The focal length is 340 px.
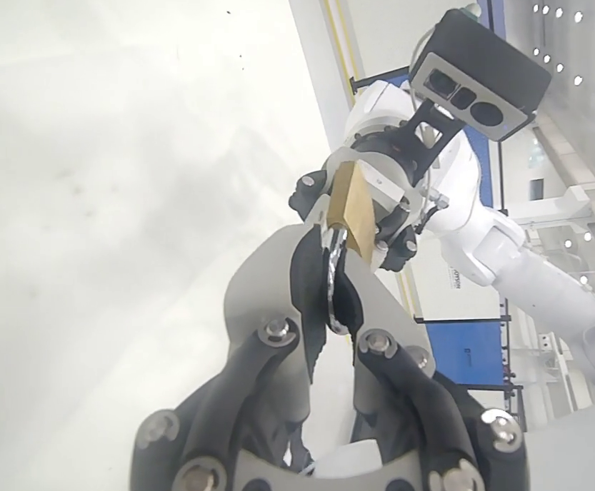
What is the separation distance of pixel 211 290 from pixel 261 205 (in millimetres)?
148

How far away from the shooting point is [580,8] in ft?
15.00

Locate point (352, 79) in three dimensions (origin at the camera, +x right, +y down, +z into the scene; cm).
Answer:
(47.8, -144.7, 298.6)

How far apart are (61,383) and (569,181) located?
7006 millimetres

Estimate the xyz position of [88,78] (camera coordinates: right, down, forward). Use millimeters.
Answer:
(-155, -124, 269)

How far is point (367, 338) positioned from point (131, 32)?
341 millimetres

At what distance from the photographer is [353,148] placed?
27.1 centimetres

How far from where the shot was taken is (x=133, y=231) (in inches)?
11.46

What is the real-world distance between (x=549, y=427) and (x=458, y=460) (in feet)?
1.73

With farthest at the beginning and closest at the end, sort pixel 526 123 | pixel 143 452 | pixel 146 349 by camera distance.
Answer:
pixel 146 349, pixel 526 123, pixel 143 452

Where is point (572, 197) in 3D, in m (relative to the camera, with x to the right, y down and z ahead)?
(4.572, -0.821, 5.173)

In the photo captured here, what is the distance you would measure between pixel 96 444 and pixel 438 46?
1.090 ft

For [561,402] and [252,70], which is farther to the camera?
[561,402]

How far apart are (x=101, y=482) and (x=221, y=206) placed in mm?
269

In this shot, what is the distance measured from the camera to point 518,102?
160 mm

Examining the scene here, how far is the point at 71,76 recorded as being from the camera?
0.26 meters

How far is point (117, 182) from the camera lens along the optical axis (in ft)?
0.93

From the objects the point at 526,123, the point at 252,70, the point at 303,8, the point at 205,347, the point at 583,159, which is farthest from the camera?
the point at 583,159

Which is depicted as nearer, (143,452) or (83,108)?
(143,452)

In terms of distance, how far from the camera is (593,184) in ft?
16.56

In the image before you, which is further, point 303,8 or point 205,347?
point 303,8

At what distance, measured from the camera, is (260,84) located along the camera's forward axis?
1.614 ft

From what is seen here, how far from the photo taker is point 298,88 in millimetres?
607
